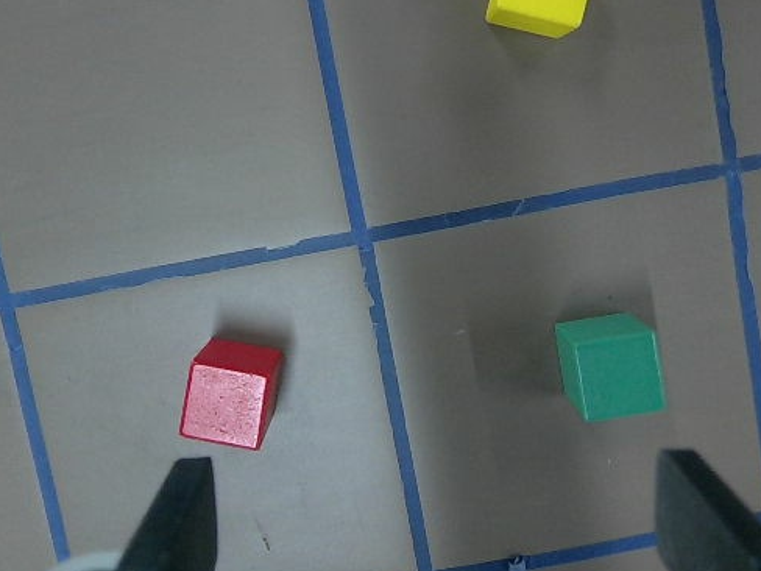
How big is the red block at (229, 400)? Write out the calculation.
Physical size ≈ 6.2 cm
Endpoints: (222, 442), (240, 343)
Size in the image = sqrt((240 - 222)^2 + (442 - 343)^2) = 101 px
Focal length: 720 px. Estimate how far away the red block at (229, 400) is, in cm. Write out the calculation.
Distance = focal length * physical size / size in the image = 720 * 6.2 / 101 = 44.2 cm
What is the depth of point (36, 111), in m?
0.46
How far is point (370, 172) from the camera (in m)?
0.47
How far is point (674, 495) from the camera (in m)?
0.14
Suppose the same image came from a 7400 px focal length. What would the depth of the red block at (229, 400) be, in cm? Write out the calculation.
Distance = focal length * physical size / size in the image = 7400 * 6.2 / 101 = 454.3 cm
